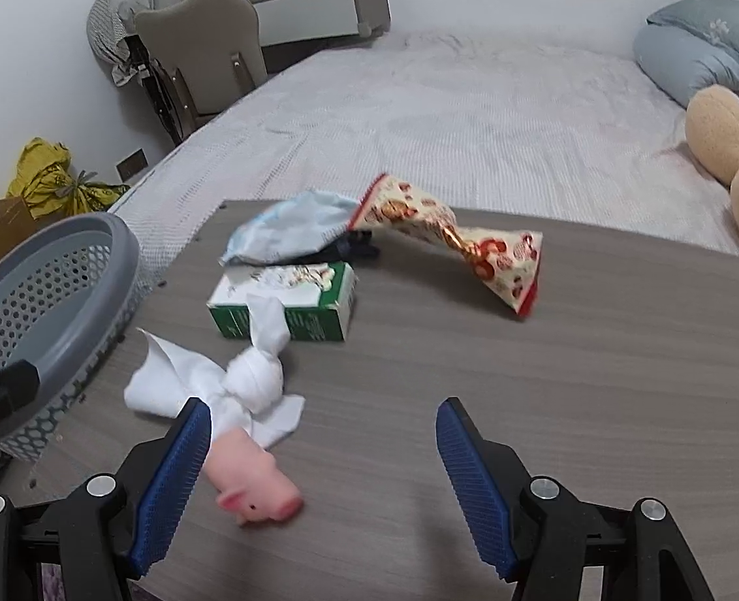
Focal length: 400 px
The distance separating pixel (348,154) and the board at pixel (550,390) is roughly fifty-one centimetres.
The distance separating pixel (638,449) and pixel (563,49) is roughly one hundred sixty-one centimetres.
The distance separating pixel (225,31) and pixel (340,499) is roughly one hundred thirty-one centimetres.
